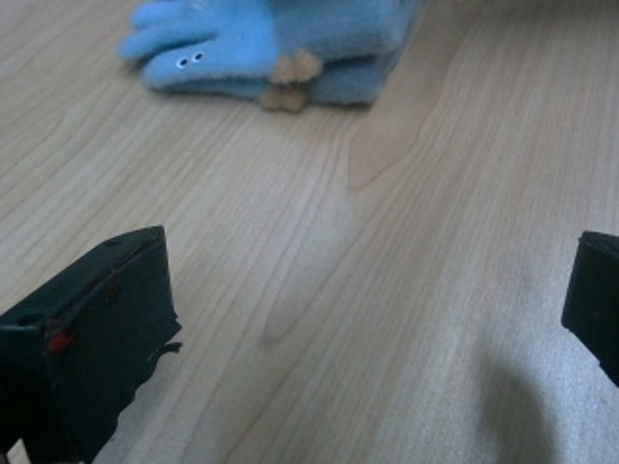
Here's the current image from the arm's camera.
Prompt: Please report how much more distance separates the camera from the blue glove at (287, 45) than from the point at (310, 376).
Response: 5 cm

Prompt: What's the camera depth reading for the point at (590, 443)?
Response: 9 cm

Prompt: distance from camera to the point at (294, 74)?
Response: 16 cm

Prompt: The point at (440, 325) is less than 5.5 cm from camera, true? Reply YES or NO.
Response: NO

